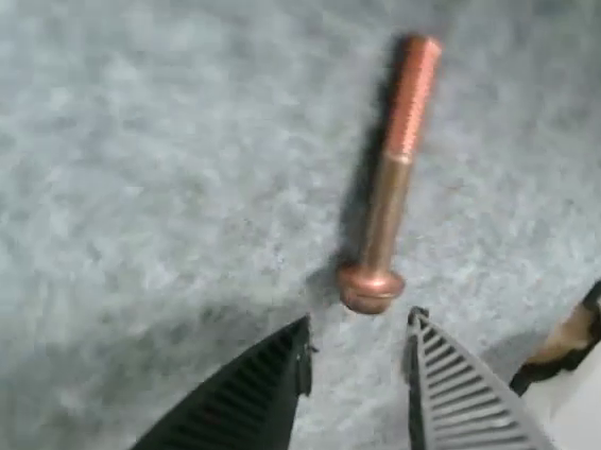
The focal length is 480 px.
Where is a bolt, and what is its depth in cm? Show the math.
Pixel: (392, 180)
Endpoints: (365, 314), (410, 36)
Size in pixels = sqrt((410 - 365)^2 + (314 - 36)^2) = 282 px
Real size ≈ 7.4 cm
Distance from the camera = focal length * real size / size in pixels = 480 * 7.4 / 282 = 12.6 cm
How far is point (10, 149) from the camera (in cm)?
10.4
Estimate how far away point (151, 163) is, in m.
0.11
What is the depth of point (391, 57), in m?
0.12
